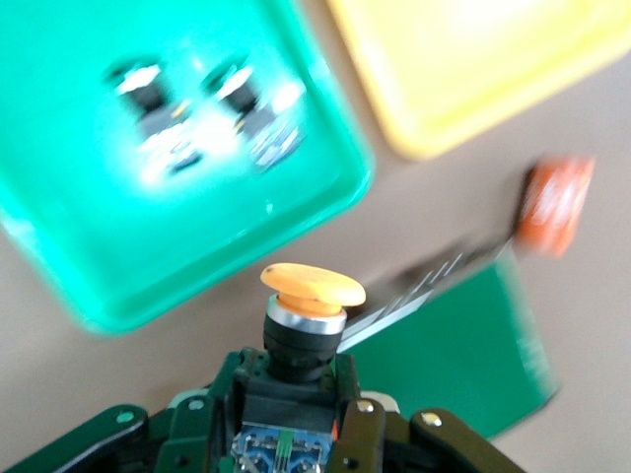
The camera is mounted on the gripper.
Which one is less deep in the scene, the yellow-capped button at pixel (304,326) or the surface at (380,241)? yellow-capped button at pixel (304,326)
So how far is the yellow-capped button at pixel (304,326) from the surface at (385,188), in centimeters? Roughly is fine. 23
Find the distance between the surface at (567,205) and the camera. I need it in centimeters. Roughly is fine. 35
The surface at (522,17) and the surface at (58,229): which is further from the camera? surface at (522,17)
